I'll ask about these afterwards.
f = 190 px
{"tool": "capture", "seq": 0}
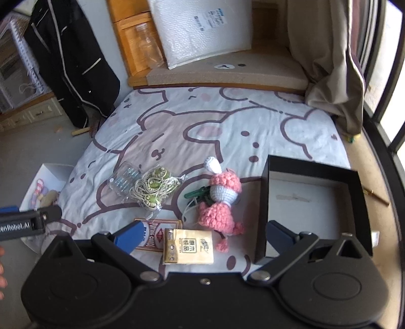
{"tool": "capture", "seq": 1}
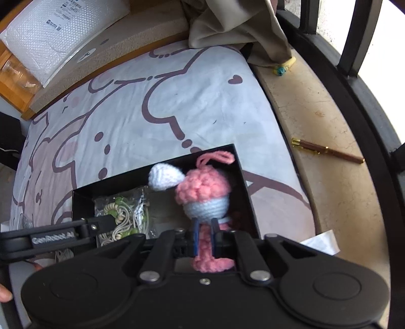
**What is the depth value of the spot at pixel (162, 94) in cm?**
28.9

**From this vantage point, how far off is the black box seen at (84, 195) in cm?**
19.3

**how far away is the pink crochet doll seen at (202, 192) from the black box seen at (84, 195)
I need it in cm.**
14.9

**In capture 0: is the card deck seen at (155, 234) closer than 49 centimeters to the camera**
yes

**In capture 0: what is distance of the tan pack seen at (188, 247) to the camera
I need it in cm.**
25.5

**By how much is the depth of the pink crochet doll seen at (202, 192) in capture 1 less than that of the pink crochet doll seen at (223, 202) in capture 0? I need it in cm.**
12.3

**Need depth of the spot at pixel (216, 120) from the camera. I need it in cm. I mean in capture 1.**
25.1

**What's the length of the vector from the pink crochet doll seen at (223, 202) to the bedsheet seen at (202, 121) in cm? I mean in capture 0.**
23.6

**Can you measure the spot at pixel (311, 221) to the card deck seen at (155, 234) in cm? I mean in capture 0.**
27.2

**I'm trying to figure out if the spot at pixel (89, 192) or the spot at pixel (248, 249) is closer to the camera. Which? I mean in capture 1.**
spot at pixel (248, 249)

